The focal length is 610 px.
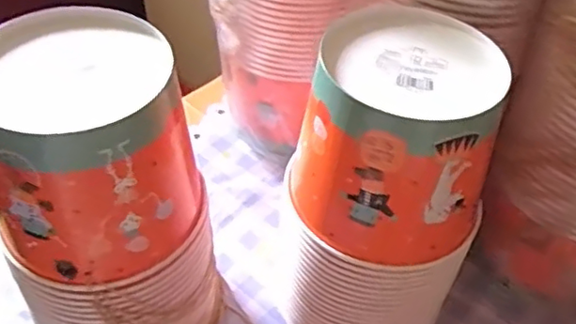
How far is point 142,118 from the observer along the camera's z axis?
0.383m

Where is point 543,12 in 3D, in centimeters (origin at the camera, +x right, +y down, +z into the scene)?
(19.4, -11.3, 46.5)

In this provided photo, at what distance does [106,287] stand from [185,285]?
7.7 centimetres

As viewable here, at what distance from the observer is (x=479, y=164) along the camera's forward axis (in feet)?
1.390

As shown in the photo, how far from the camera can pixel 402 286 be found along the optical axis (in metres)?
0.520

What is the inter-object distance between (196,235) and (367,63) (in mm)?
192

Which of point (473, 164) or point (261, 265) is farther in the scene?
point (261, 265)

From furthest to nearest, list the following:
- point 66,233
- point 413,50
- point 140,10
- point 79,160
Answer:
point 140,10, point 413,50, point 66,233, point 79,160

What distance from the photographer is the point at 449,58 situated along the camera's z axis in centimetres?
44.8

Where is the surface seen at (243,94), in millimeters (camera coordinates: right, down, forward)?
(-50, -76, 695)

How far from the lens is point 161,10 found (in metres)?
1.277

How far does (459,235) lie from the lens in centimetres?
46.9

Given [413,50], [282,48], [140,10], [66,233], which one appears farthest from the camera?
[140,10]

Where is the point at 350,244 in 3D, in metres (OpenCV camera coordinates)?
(0.048, 0.063, 0.465)

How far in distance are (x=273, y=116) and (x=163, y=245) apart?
0.298m

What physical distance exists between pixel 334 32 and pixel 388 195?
0.417ft

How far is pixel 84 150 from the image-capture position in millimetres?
365

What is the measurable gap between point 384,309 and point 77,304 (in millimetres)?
255

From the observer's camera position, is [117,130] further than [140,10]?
No

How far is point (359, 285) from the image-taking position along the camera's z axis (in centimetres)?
51.0

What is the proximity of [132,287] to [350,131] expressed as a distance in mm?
200

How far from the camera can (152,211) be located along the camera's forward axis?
424 millimetres

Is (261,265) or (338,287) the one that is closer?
(338,287)
